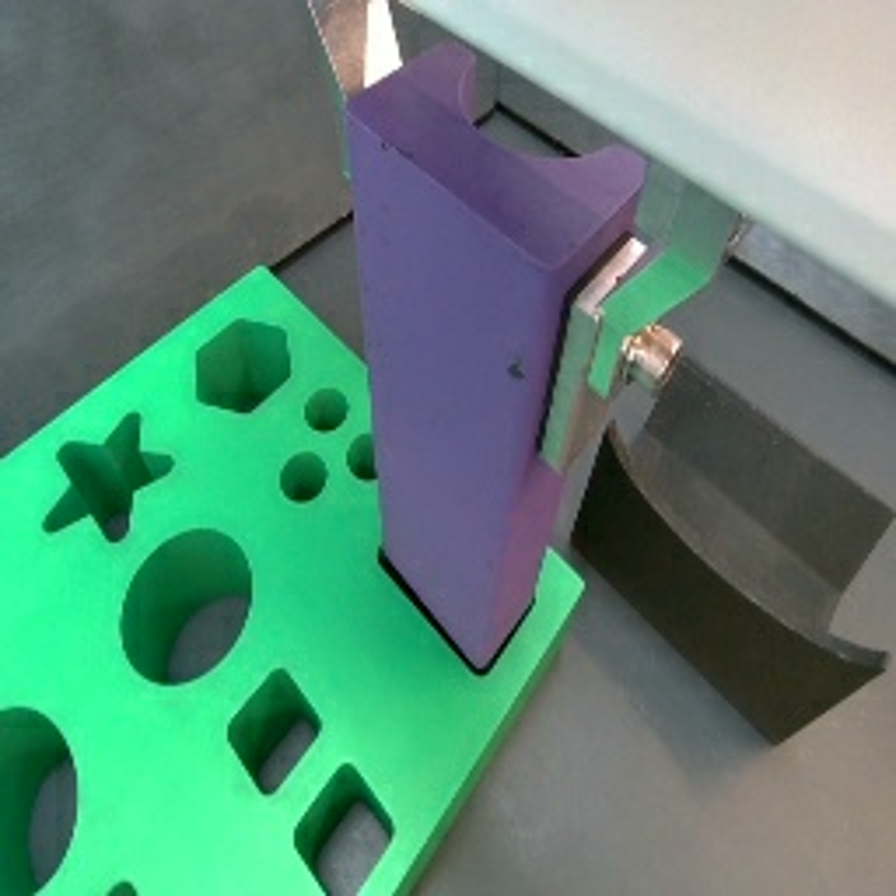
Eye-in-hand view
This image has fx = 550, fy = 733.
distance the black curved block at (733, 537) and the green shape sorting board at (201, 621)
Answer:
approximately 28.3 cm
